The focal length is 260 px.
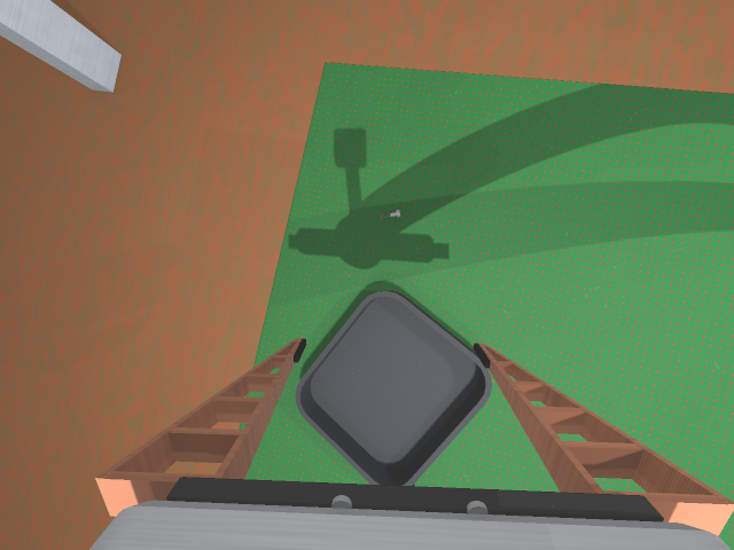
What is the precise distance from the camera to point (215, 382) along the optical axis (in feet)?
3.714

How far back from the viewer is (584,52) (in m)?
0.894

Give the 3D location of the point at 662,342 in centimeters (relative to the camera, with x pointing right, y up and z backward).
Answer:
(33.3, -7.6, -29.8)

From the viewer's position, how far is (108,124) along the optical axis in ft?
4.247

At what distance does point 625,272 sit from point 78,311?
1983mm

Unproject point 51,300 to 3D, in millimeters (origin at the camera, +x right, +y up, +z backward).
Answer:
(-1590, -130, -1331)

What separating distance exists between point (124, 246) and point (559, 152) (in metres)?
1.664

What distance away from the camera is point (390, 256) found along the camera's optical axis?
0.362 meters

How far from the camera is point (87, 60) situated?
1.179 metres

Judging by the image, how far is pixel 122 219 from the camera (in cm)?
125.9

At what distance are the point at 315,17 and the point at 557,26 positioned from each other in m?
0.912

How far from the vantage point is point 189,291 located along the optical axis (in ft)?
3.844

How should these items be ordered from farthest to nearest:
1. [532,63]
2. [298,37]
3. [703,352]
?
[298,37] → [532,63] → [703,352]

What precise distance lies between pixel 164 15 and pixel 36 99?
33.82 inches

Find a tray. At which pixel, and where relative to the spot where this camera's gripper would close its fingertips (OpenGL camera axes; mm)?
[392, 390], offset (21, -112, -194)

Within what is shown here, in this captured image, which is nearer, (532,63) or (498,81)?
(498,81)

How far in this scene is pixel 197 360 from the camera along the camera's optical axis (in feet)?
3.780

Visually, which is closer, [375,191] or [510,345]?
[510,345]
